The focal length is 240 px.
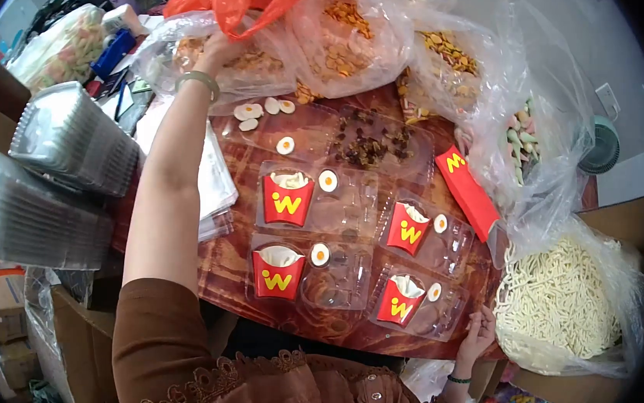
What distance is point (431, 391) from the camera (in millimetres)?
579

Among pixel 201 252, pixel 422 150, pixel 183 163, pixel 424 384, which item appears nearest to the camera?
pixel 183 163

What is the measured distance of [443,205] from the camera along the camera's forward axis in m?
0.431

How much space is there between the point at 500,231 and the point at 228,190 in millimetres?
579

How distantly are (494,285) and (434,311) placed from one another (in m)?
0.191

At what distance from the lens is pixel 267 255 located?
0.363 meters

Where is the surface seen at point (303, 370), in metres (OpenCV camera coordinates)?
(-0.016, 0.163, 0.186)

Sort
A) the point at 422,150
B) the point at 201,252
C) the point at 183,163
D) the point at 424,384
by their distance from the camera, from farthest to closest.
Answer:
1. the point at 424,384
2. the point at 422,150
3. the point at 201,252
4. the point at 183,163

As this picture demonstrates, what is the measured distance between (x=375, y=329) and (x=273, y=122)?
42.6 cm

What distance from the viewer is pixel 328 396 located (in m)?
0.176

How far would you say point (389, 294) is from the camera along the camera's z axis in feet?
1.194

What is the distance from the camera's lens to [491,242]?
0.428 m

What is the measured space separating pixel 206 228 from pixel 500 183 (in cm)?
56.7

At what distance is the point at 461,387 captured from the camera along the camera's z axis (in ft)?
0.979

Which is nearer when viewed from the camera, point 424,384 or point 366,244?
point 366,244

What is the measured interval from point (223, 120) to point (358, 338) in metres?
0.475

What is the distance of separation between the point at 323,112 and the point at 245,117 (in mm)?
149

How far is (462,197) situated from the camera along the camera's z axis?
0.407 m

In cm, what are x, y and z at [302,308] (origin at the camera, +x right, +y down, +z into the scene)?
(-3.2, 18.0, 37.0)

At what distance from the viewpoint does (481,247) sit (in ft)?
1.400

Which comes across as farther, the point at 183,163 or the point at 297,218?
the point at 297,218

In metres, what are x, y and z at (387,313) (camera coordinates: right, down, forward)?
(0.113, 0.190, 0.362)
